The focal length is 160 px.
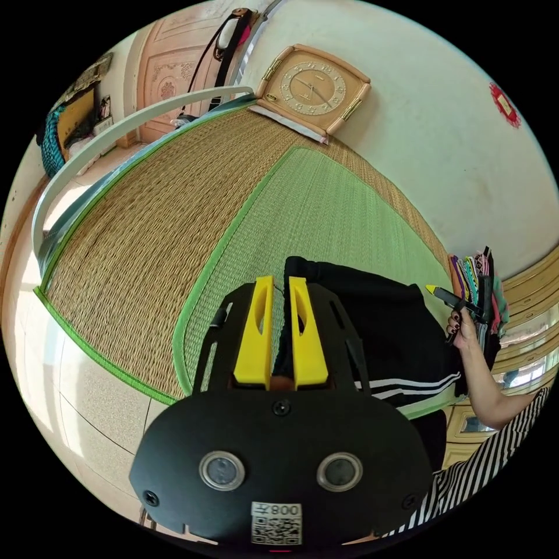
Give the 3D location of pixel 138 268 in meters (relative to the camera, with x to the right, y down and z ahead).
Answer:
(-0.252, -0.028, 0.218)

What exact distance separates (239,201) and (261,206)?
52 millimetres

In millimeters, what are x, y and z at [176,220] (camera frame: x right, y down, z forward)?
(-210, -124, 266)

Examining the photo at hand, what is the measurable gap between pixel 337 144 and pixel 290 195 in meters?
0.639

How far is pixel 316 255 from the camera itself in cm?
37.6

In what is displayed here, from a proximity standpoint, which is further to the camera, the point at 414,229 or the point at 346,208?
the point at 414,229

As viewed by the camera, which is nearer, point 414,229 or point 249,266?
point 249,266

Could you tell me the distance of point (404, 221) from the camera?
0.675m

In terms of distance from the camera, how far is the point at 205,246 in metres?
0.280

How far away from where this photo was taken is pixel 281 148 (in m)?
0.463

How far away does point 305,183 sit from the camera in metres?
0.443

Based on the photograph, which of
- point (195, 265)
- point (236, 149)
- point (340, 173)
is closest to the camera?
point (195, 265)

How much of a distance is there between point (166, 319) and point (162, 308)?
2.1 centimetres

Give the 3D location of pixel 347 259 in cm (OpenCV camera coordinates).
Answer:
(17.1, -6.4, 41.3)

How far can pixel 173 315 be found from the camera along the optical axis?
0.740ft

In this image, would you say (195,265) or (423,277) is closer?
(195,265)

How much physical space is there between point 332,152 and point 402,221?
0.480m

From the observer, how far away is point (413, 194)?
2.573 ft

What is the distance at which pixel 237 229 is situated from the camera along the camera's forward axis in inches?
12.35

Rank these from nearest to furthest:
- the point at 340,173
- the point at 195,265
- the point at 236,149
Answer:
the point at 195,265 → the point at 236,149 → the point at 340,173

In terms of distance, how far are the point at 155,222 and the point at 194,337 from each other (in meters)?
0.234

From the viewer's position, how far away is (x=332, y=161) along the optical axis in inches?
22.06

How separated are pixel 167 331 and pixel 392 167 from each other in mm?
1249
